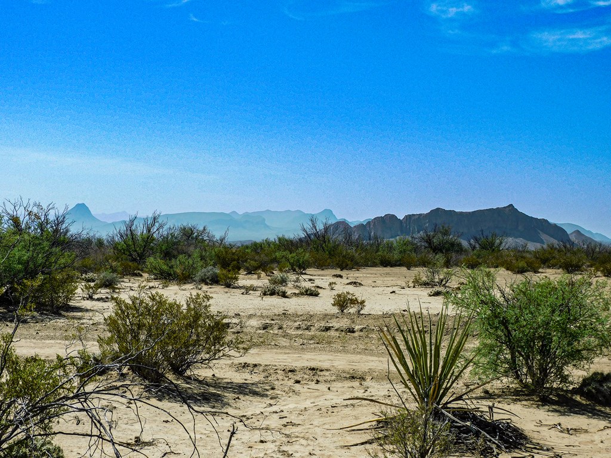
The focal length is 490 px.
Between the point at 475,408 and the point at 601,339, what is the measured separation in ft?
7.85

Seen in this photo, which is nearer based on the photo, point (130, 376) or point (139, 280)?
point (130, 376)

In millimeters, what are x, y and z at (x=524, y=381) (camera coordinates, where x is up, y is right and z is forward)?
(-2296, 3290, 7293)

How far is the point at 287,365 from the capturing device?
9242mm

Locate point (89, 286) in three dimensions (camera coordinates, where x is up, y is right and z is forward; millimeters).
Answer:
(-2027, -7592, 17109)

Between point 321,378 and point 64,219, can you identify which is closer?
point 321,378

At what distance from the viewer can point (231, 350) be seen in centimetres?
1038

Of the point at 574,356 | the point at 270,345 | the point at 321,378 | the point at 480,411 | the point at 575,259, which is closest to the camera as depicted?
the point at 480,411

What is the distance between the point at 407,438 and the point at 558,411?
124 inches

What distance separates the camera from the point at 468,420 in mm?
5508

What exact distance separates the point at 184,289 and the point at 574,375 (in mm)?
14770

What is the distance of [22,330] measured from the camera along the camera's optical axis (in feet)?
38.5

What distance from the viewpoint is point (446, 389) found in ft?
18.0

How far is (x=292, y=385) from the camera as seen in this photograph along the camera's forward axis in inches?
314

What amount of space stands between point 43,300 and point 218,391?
9.09 metres

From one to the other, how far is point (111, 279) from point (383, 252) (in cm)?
2512

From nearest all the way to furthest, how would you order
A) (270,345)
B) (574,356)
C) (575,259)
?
1. (574,356)
2. (270,345)
3. (575,259)

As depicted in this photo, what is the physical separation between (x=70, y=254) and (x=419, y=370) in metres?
14.1

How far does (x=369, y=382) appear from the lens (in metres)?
8.27

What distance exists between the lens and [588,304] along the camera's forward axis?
22.6 feet

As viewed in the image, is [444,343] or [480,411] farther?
[444,343]

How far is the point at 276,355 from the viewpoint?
398 inches

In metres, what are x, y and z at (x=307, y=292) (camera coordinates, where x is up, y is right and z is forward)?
(-2.42, 0.08, 18.48)
